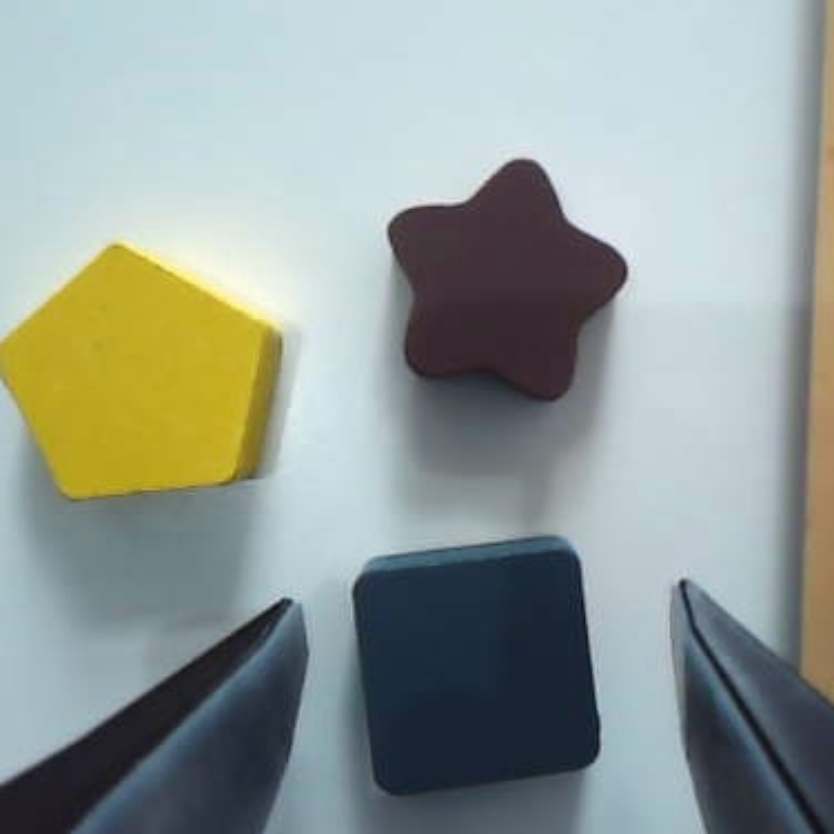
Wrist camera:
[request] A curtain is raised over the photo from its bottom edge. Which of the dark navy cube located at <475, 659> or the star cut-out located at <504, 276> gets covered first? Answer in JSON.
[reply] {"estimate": "the dark navy cube"}
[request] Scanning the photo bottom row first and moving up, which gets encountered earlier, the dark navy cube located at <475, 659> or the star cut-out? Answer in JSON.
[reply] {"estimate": "the dark navy cube"}
